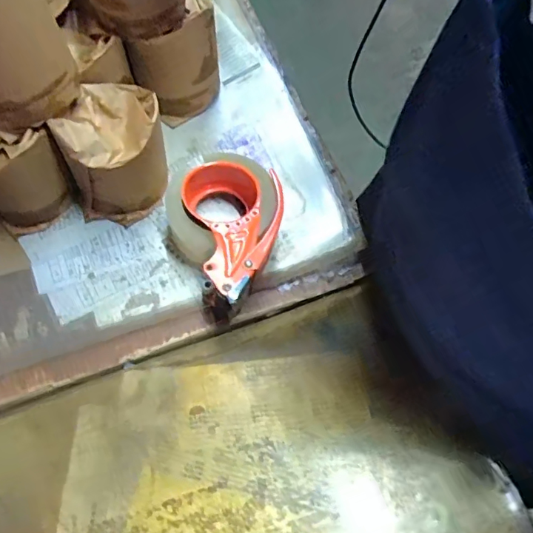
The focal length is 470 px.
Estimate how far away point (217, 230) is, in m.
0.461
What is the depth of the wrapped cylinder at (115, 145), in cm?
49.5
